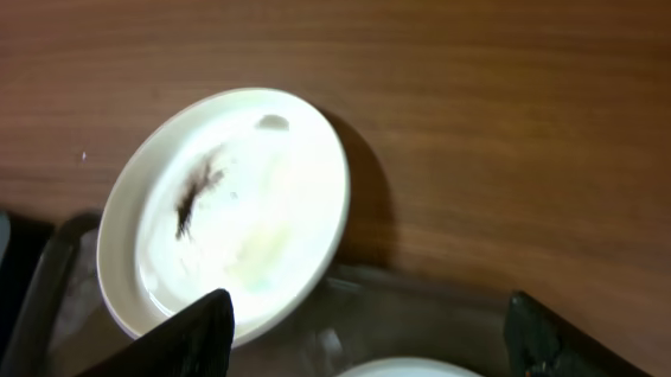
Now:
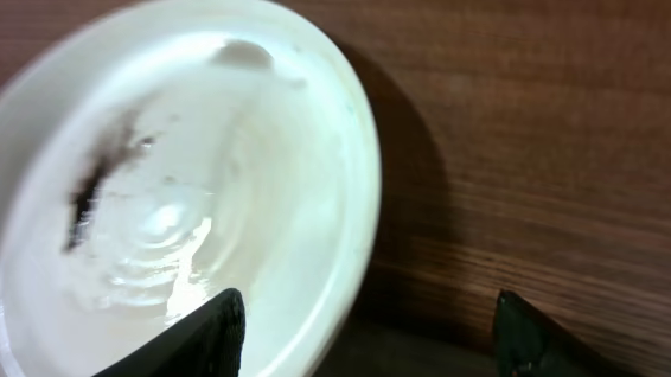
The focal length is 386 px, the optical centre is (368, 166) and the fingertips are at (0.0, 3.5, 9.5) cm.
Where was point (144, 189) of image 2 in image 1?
[219, 200]
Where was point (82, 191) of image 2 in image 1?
[182, 205]
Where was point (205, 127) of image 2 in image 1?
[253, 164]
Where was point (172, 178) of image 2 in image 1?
[235, 193]
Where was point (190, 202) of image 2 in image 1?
[246, 206]
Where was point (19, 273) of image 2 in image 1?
[150, 251]
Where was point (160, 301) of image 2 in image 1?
[233, 261]
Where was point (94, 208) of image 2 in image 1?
[191, 213]
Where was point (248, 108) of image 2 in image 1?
[277, 152]
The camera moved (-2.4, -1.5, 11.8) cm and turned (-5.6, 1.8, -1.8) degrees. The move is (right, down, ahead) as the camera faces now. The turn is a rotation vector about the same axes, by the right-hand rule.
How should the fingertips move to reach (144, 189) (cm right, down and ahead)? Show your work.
Match in image 1: (219, 200)
Lens distortion: small
With the camera's turn undone = (219, 200) rotated by (5.6, -1.8, 1.8) degrees = (205, 157)
Shift in x = 205 − 144 = 61 px
Pixels from centre = 205 − 368 = -163 px
Depth = (focal length × move right − pixels from centre × move ahead) / shift = (386 × (-2.4) − (-163) × 11.8) / 61 = (-926.4 − (-1923.4)) / 61 = 997 / 61 = 16.3 cm
Right of the camera ≈ -9.6 cm
Down from the camera ≈ 0.9 cm
From the fingertips = (right, down, depth) − fingertips = (-9.6, 0.9, 16.3) − (0.0, 3.5, 9.5) = (-9.6, -2.6, 6.8) cm
Between the fingers? no
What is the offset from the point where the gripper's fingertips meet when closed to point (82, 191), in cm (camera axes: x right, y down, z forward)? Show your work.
Match in image 1: (182, 205)
Lens distortion: small
With the camera's turn undone = (182, 205) rotated by (5.6, -1.8, 1.8) degrees = (167, 161)
Shift in x = 167 − 82 = 85 px
Pixels from centre = 167 − 368 = -201 px
Depth = (focal length × move right − pixels from centre × move ahead) / shift = (386 × (-2.4) − (-201) × 11.8) / 85 = (-926.4 − (-2371.8)) / 85 = 1445.4 / 85 = 17.0 cm
Right of the camera ≈ -12.8 cm
Down from the camera ≈ 1.1 cm
From the fingertips = (right, down, depth) − fingertips = (-12.8, 1.1, 17.0) − (0.0, 3.5, 9.5) = (-12.8, -2.4, 7.5) cm
Between the fingers? no
